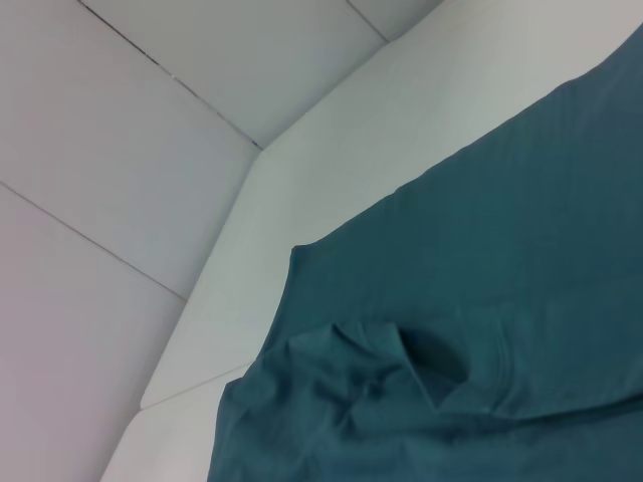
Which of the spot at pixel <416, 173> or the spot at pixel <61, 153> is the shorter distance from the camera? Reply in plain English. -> It's the spot at pixel <416, 173>.
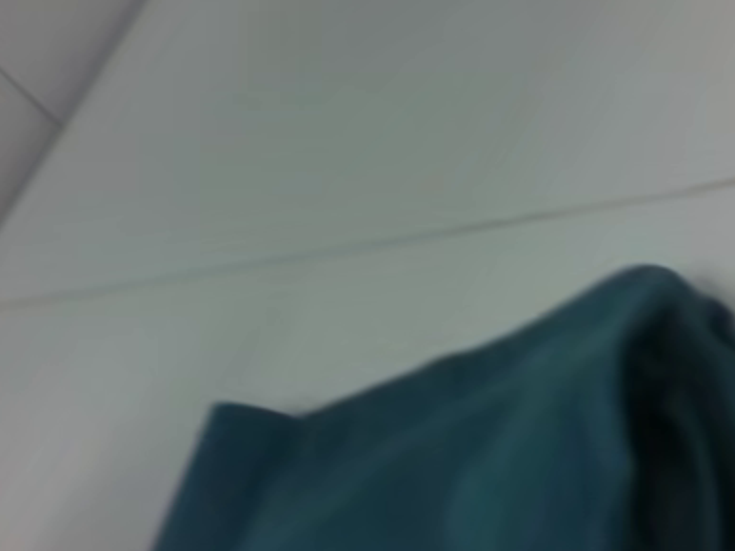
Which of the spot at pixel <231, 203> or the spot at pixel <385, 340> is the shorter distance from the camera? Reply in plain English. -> It's the spot at pixel <385, 340>.
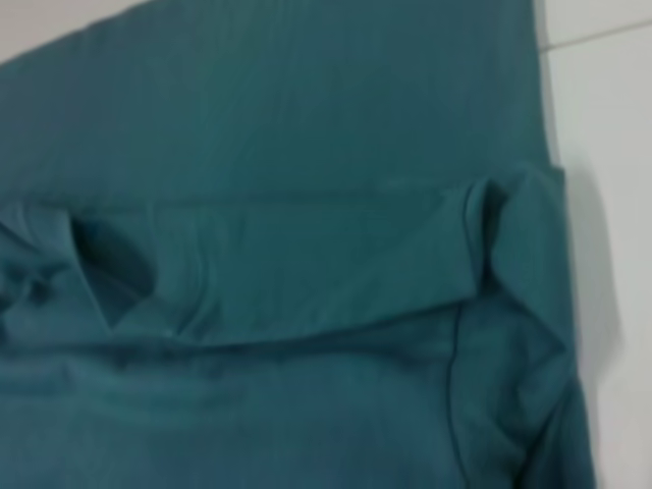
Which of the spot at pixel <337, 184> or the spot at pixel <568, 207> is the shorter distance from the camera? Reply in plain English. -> It's the spot at pixel <568, 207>.
